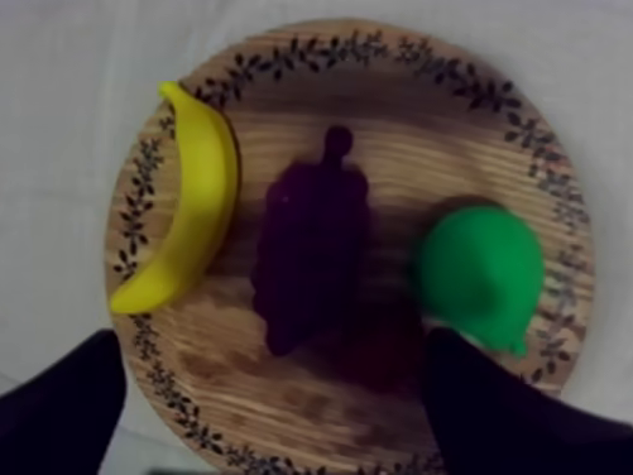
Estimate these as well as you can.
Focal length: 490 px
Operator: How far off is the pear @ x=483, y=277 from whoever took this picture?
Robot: Looks like 21.7 cm.
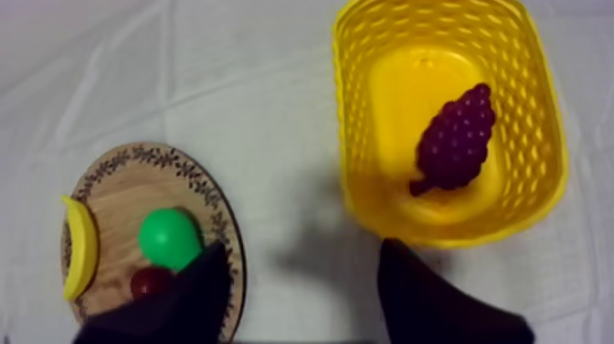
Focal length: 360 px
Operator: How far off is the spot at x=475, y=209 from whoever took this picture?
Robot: Looks like 32.9 cm.
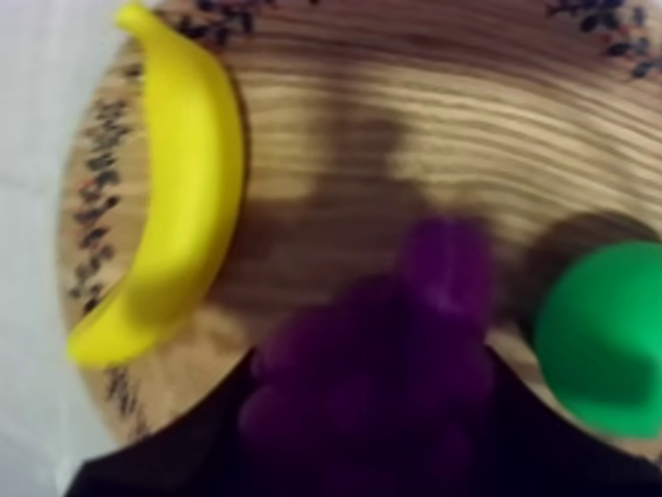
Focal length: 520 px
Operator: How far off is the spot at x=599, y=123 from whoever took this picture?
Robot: Looks like 15.6 cm.
